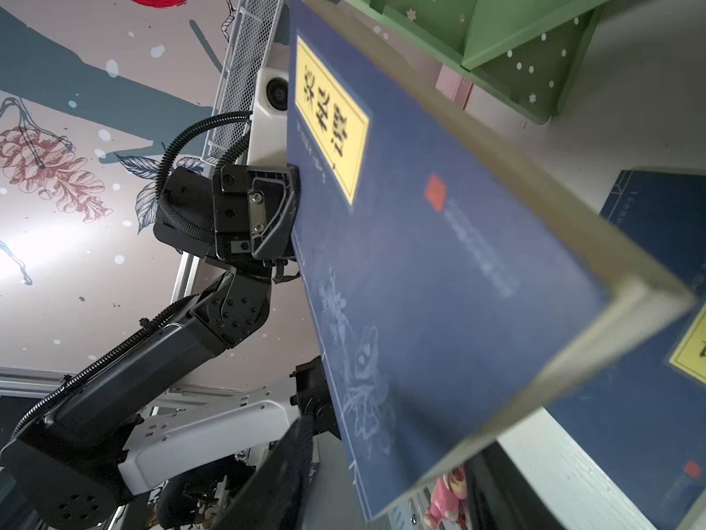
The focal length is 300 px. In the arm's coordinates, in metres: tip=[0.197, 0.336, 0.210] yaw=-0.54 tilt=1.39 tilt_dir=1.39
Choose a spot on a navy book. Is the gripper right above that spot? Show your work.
Navy book: at (669, 416)
Going straight down, the gripper lands at: (686, 469)
Offset right in the picture ~ 0.004 m
Offset up in the picture ~ 0.024 m
Picture right, in the arm's axes = (cos(yaw), sin(yaw)) = (cos(-0.54), sin(-0.54)) = (0.858, -0.514)
Picture up, in the arm's axes = (-sin(yaw), cos(yaw)) = (0.514, 0.858)
Move = offset right * picture right + offset up * picture up = 0.004 * (0.858, -0.514) + 0.024 * (0.514, 0.858) = (0.016, 0.019) m
Target = tip + move = (0.197, 0.336) + (0.016, 0.019) = (0.213, 0.355) m
Length of the move = sqrt(0.016**2 + 0.019**2) = 0.025 m
Lined up (within 0.02 m)? 0.025 >= 0.02, so no
